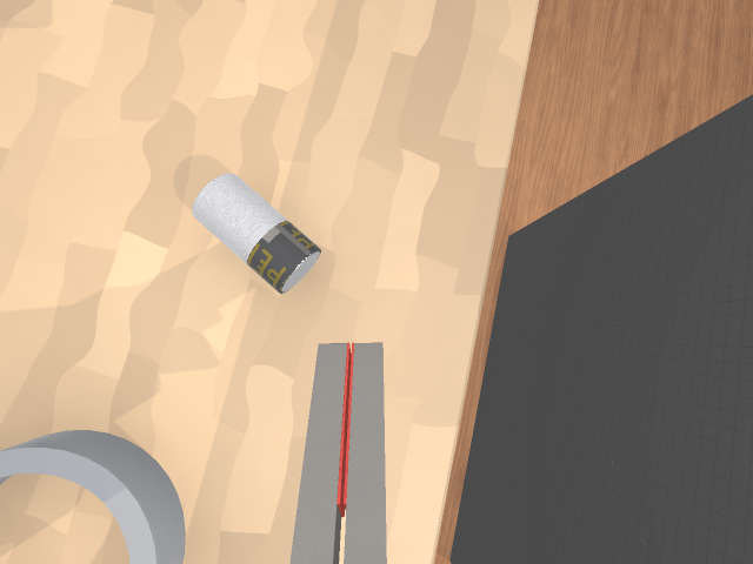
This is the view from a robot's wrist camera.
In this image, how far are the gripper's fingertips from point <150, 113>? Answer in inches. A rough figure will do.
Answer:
6in
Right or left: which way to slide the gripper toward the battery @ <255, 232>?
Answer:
left
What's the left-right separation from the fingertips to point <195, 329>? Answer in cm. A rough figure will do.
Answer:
left: 7cm
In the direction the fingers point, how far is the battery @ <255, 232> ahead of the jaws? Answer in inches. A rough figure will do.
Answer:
2in
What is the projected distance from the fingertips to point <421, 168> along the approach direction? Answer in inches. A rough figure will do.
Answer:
4in
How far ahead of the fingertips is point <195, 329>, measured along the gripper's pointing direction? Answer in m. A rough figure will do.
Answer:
0.03m
